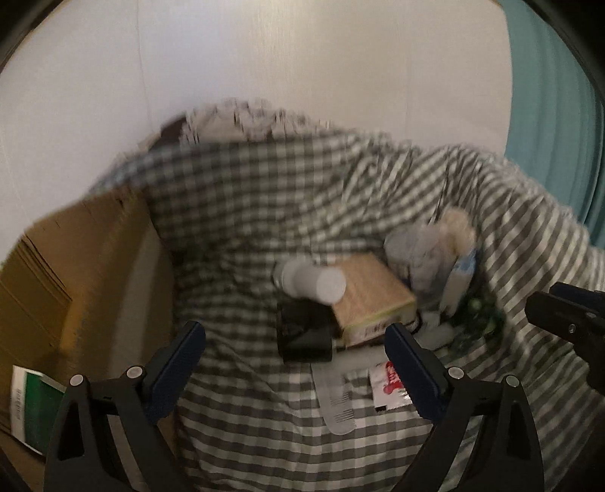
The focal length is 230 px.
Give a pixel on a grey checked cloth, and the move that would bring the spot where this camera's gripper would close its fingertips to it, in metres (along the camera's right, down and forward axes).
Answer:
(245, 212), offset (-0.055, -0.084, 0.115)

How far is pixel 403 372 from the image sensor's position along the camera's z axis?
8.1cm

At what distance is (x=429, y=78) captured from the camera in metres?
0.235

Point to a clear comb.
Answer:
(336,397)

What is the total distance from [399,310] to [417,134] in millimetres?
298

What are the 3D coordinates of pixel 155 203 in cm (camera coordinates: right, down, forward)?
(-14.2, -5.4, 19.9)

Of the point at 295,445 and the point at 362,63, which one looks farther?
the point at 362,63

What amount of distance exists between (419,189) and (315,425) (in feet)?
0.931

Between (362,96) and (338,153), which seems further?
(362,96)

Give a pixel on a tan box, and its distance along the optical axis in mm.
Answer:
(372, 299), 194 mm

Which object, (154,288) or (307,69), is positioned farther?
(307,69)

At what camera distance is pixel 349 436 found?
0.138 metres

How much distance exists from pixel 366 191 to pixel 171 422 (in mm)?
316

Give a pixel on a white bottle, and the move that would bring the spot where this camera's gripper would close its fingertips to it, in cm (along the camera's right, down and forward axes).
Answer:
[310,281], offset (1.3, -1.3, 8.1)

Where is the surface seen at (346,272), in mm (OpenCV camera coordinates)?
(52, 16, 239)

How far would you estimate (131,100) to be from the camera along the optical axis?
0.194 metres

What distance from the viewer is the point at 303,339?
188mm

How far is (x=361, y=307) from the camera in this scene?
0.190 metres

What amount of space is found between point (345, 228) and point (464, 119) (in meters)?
0.298

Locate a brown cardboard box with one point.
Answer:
(86, 265)

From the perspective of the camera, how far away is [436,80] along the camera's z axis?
23.4 centimetres

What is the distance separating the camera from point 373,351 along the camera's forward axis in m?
0.188
